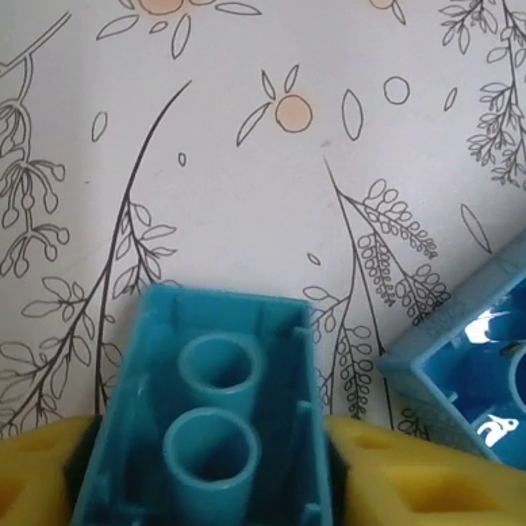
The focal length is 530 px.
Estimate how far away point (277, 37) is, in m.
0.12
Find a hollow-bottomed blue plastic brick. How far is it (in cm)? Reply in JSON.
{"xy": [206, 348], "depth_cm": 8.7}
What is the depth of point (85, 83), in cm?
11.6
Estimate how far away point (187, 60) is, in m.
0.12
